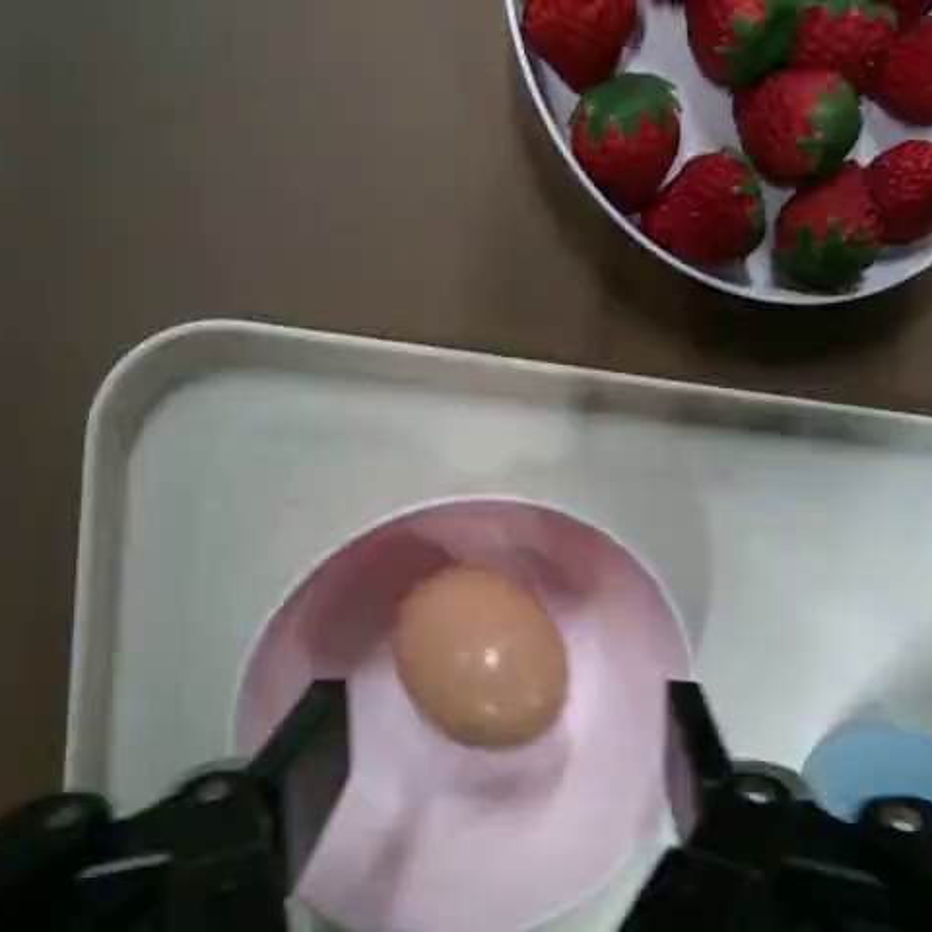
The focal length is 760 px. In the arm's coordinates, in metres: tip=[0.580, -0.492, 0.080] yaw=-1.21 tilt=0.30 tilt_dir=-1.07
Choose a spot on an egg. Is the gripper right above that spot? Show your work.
Egg: at (480, 655)
Where the gripper would land: (498, 699)
Offset right in the picture: about -0.004 m
Offset up in the picture: about 0.010 m
Picture right, in the arm's axes = (cos(yaw), sin(yaw)) = (cos(-1.21), sin(-1.21)) = (0.353, -0.936)
Picture up, in the arm's axes = (-sin(yaw), cos(yaw)) = (0.936, 0.353)
Move = offset right * picture right + offset up * picture up = -0.004 * (0.353, -0.936) + 0.010 * (0.936, 0.353) = (0.008, 0.007) m
Goal = tip + move = (0.580, -0.492) + (0.008, 0.007) = (0.588, -0.485) m
Distance to move = sqrt(0.008^2 + 0.007^2) = 0.011 m
Lined up (within 0.02 m)? 0.011 < 0.02, so yes
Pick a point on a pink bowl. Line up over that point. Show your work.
Pink bowl: at (577, 818)
Where the gripper would land: (498, 699)
Offset right in the picture: about 0.033 m
Offset up in the picture: about -0.060 m
Picture right, in the arm's axes = (cos(yaw), sin(yaw)) = (cos(-1.21), sin(-1.21)) = (0.353, -0.936)
Picture up, in the arm's axes = (-sin(yaw), cos(yaw)) = (0.936, 0.353)
Move = offset right * picture right + offset up * picture up = 0.033 * (0.353, -0.936) + (-0.060) * (0.936, 0.353) = (-0.045, -0.052) m
Goal = tip + move = (0.580, -0.492) + (-0.045, -0.052) = (0.535, -0.544) m
Distance to move = sqrt((-0.045)^2 + (-0.052)^2) = 0.069 m
Already lined up (within 0.02 m)? 0.069 >= 0.02, so no
